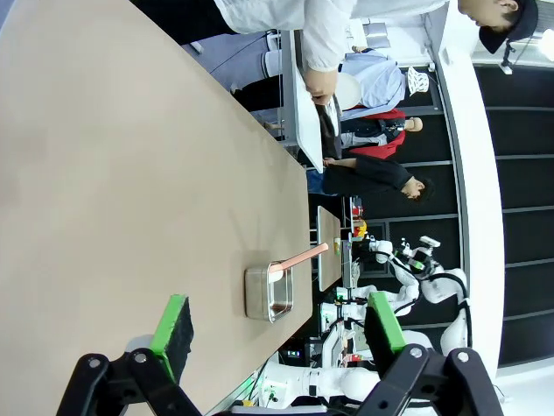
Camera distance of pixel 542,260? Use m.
Roughly 3.469 m.
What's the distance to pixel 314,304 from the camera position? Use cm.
Maybe 201.6 cm.
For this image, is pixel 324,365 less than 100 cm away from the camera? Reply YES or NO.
NO.
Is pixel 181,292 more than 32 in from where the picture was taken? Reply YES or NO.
NO.
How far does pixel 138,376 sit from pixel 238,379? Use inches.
About 21.5 in.
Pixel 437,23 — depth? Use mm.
3848 mm or so.
